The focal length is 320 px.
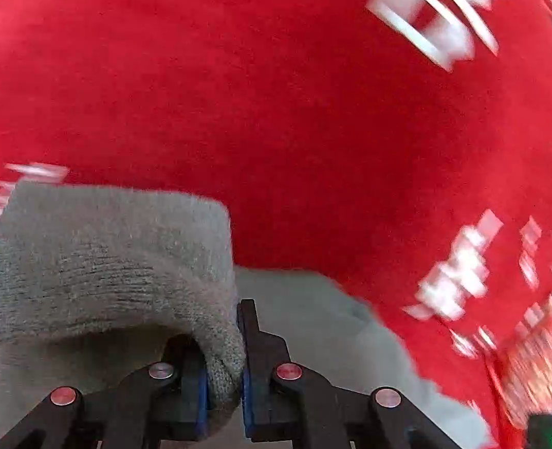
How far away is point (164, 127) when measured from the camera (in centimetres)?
18.5

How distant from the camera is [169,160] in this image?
20.0 centimetres

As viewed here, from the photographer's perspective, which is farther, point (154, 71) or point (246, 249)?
point (246, 249)

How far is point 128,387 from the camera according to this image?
0.224 ft

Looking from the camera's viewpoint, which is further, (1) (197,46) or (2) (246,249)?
(2) (246,249)

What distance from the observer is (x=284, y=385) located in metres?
0.076

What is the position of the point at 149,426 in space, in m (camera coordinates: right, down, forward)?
(-0.028, 0.048, 0.059)

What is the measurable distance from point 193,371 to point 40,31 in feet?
0.694

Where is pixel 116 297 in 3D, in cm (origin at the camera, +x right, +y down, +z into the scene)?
(-4.8, 2.3, 8.6)

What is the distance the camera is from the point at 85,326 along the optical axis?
0.083 m

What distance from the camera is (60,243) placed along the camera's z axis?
89 millimetres

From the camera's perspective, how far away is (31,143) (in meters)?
0.172

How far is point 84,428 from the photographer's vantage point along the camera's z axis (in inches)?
2.25

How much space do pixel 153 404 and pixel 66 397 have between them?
2.4cm

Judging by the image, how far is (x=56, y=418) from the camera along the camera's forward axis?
53 mm

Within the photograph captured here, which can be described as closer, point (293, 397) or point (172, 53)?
point (293, 397)

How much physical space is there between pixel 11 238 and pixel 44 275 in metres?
0.025

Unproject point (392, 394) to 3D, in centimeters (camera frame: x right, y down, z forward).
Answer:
(3.4, 4.6, 7.5)

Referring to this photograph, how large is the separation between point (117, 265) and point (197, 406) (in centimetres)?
5.0

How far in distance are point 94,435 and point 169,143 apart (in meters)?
0.174

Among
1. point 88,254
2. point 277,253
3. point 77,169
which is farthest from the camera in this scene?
point 277,253

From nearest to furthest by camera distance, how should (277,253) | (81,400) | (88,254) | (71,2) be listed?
(81,400) → (88,254) → (71,2) → (277,253)

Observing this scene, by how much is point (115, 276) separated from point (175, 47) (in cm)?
13.8
